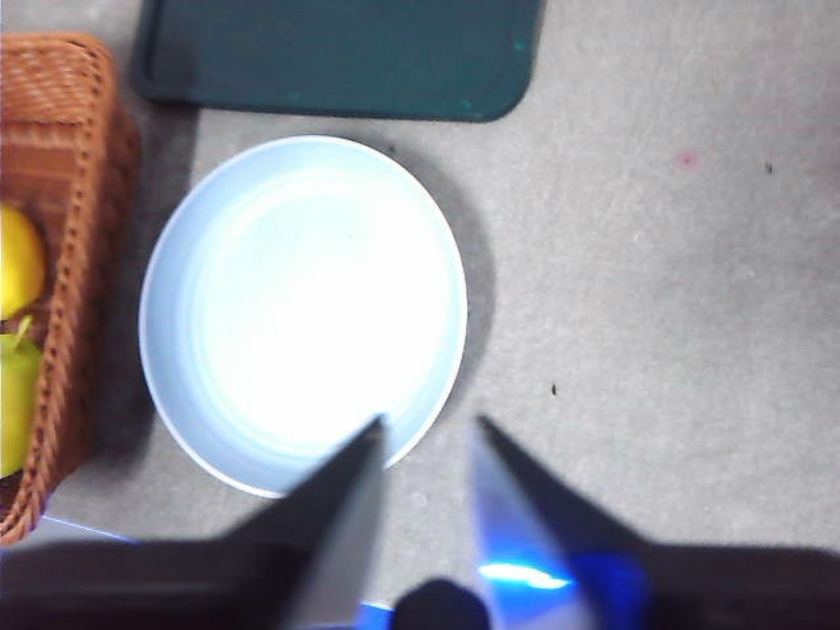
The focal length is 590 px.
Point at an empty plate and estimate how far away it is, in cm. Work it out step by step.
Pixel: (302, 307)
Edge pixels: (141, 353), (462, 269)
Size in the image = sqrt((462 - 141)**2 + (353 - 269)**2) = 332 px
True size ~ 18.4 cm
Depth = focal length * true size / size in the image = 590 * 18.4 / 332 = 32.7 cm
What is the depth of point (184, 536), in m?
0.359
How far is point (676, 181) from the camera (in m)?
0.296
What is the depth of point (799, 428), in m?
0.272
